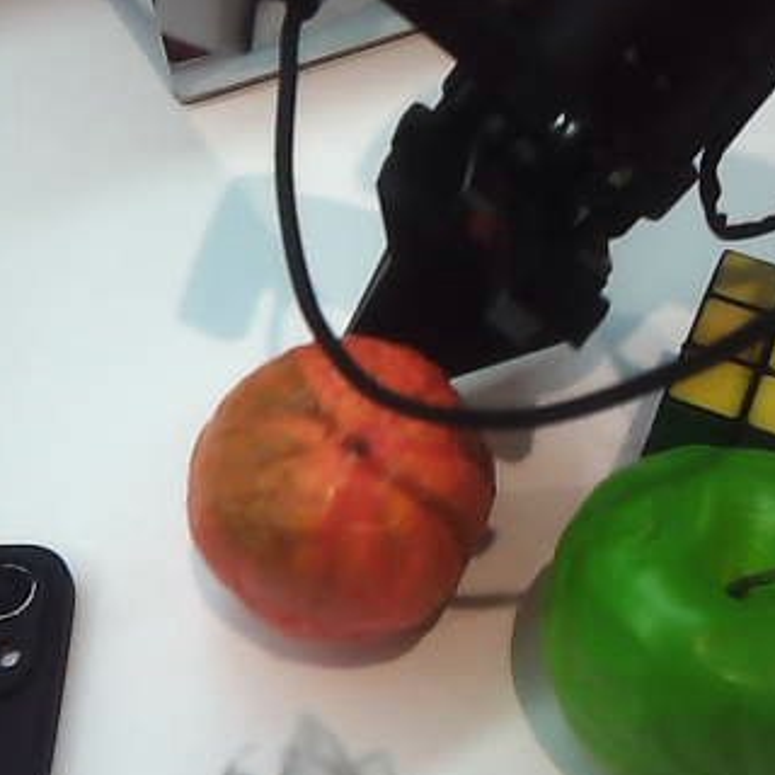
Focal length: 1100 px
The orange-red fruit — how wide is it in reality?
Maybe 69 mm.
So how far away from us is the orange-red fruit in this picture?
Roughly 243 mm from the viewpoint.
